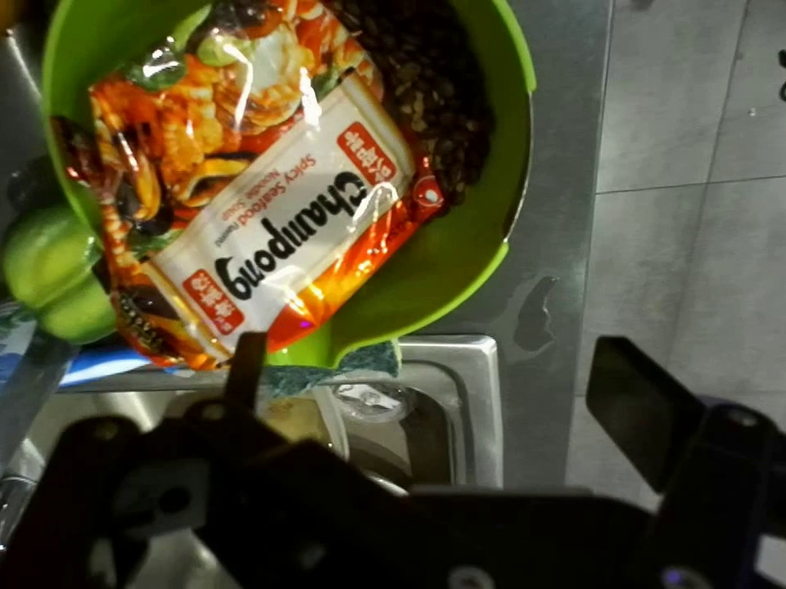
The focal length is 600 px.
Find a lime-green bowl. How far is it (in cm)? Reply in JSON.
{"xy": [104, 29], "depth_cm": 23.3}
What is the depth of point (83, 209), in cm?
25.2
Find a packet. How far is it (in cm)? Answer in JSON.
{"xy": [260, 178], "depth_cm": 24.7}
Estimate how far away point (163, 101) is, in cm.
23.5
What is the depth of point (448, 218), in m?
0.283
